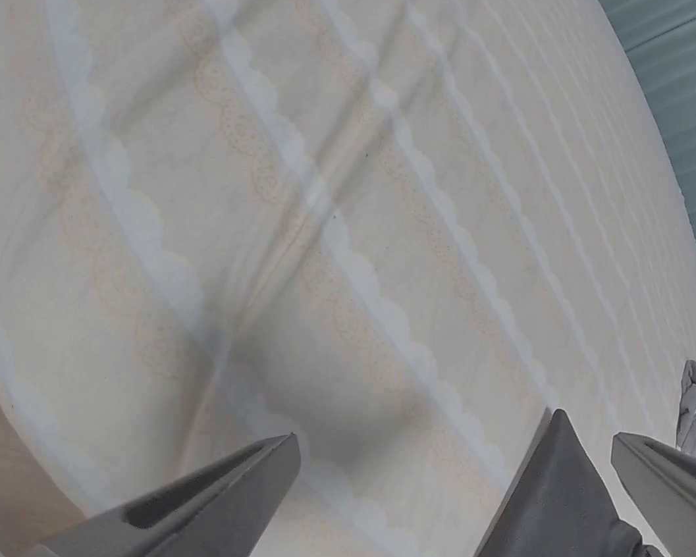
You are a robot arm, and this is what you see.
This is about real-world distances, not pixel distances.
Going straight from point (451, 386) to point (292, 277) covers 108mm.
Going straight from point (255, 116) to point (531, 69) covers 323mm.
Going straight from point (642, 479) to point (327, 527) covers 133mm.
For point (292, 277) versus point (451, 386), closer to the camera is point (292, 277).
The distance between the camera and point (309, 538) comes out to 134mm.
